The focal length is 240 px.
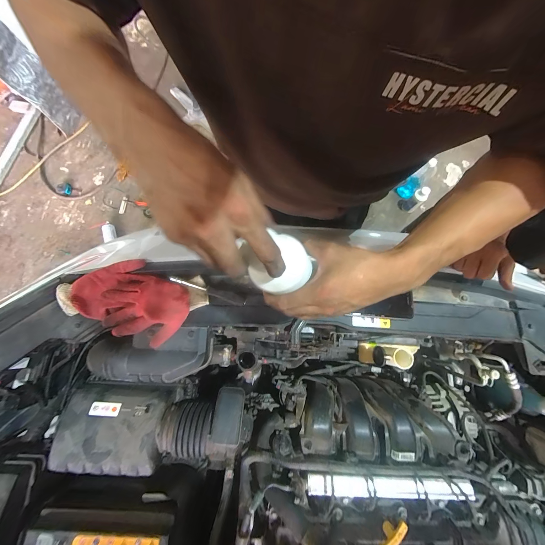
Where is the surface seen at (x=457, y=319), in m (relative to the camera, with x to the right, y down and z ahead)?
(0.390, 0.100, 0.513)

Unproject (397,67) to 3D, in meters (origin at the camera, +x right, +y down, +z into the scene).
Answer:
(0.090, -0.148, 0.175)

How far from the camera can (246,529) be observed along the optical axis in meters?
0.411

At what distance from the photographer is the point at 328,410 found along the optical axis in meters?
0.510

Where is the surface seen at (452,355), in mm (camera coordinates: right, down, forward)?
(448, 207, 604)

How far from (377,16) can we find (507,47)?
0.087m

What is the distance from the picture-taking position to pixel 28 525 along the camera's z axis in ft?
1.356

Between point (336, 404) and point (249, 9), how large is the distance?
0.608 metres

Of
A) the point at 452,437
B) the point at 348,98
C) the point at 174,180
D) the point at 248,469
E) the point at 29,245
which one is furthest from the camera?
the point at 29,245

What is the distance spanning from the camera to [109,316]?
1.569 feet

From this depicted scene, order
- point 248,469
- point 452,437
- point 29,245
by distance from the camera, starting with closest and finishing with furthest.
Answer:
point 248,469 → point 452,437 → point 29,245

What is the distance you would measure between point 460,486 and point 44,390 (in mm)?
932

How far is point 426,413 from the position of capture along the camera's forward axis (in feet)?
1.720

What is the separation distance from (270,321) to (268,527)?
1.201ft

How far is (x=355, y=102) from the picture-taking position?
0.211m

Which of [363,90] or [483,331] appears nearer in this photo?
[363,90]

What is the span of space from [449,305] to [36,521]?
0.877 metres

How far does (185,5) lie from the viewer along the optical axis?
0.635 ft

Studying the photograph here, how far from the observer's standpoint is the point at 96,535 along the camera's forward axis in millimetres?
407

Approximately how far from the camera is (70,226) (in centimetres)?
143.6

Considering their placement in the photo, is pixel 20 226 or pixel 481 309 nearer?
pixel 481 309

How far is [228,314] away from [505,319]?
0.589 meters

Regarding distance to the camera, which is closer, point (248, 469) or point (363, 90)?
point (363, 90)
